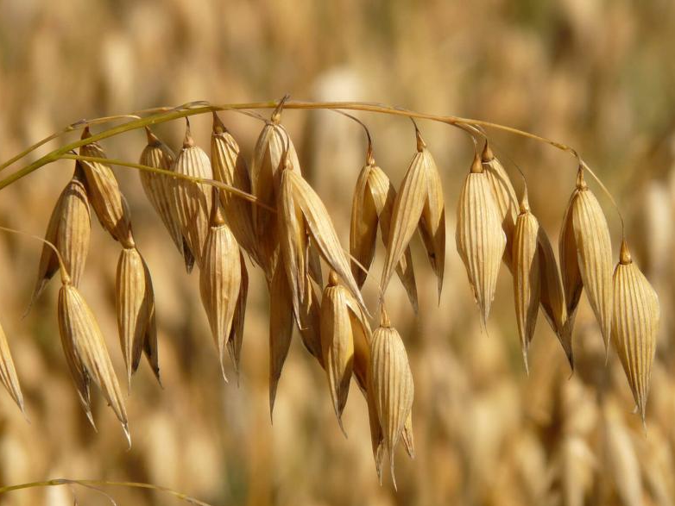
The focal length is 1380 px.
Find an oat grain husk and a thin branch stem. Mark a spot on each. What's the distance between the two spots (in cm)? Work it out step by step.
Oat grain husk: at (391, 384), depth ≈ 18.7 cm
Thin branch stem: at (171, 175), depth ≈ 18.5 cm
Offset across the image ≈ 4.1 cm
Depth offset = 18.7 − 18.5 = 0.2 cm
Distance = √(offset across the image² + depth offset²) = √(4.1² + 0.2²) = 4.1 cm
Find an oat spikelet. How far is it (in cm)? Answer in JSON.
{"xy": [594, 256], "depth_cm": 19.1}
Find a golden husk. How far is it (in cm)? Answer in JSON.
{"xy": [634, 325], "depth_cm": 19.1}
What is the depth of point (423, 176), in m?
0.19
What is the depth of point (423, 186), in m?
0.19
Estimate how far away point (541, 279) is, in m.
0.20
